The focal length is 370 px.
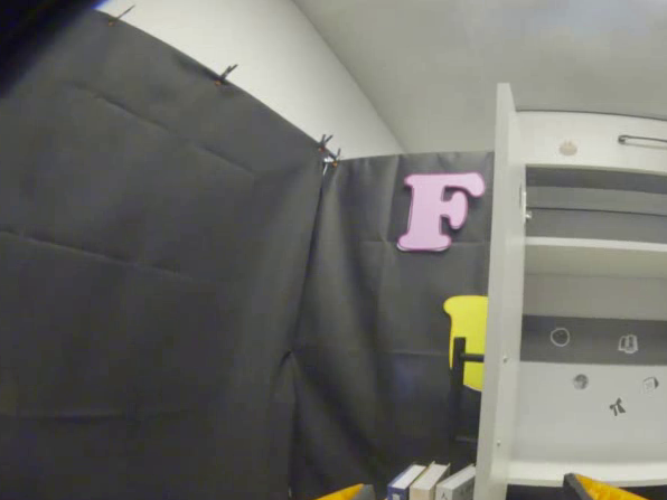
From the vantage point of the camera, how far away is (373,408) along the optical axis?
95.8cm

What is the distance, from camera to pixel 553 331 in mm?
645

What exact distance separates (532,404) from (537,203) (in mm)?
533

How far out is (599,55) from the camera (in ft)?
4.180

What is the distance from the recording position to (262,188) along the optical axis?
1.326 meters

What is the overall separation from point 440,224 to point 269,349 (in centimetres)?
73.2

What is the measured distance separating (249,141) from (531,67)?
5.358 ft

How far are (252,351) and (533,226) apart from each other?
0.966 meters

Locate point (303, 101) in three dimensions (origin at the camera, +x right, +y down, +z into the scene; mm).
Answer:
(-251, -997, 1981)

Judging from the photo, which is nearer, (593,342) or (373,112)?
(593,342)

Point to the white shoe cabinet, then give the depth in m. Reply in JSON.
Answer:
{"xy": [635, 142], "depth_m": 0.475}

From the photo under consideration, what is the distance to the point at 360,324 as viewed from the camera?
3.563 feet

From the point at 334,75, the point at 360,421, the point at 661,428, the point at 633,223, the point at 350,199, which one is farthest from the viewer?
the point at 334,75

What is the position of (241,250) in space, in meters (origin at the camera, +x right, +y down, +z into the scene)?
(-0.322, -0.010, 1.214)

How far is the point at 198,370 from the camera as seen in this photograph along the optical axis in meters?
0.993

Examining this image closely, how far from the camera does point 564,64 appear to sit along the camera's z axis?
1.478 meters

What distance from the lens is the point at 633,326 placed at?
54.7cm

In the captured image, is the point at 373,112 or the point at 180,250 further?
the point at 373,112
